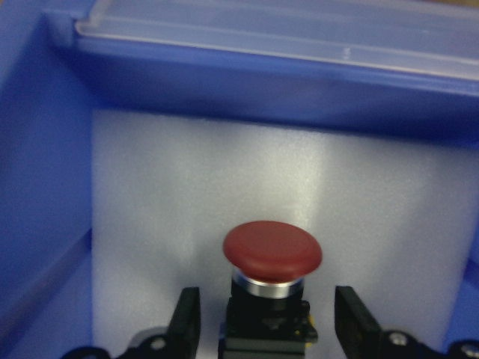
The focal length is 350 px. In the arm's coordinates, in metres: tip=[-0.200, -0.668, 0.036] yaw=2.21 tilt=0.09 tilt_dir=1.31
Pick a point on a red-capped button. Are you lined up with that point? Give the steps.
Red-capped button: at (273, 252)
Spot straight below the gripper: (266, 304)
Error right in the picture ≈ 0.000 m
Error up in the picture ≈ 0.035 m
Picture right, in the arm's axes = (cos(yaw), sin(yaw)) = (cos(2.21), sin(2.21)) = (-0.597, 0.803)
Picture up, in the arm's axes = (-sin(yaw), cos(yaw)) = (-0.803, -0.597)
Move = error right * picture right + error up * picture up = 0.000 * (-0.597, 0.803) + 0.035 * (-0.803, -0.597) = (-0.028, -0.021) m
New position = tip + move = (-0.200, -0.668) + (-0.028, -0.021) = (-0.228, -0.689) m
Distance to move = sqrt((-0.028)^2 + (-0.021)^2) = 0.035 m
Lined up (within 0.02 m)? 0.035 >= 0.02, so no
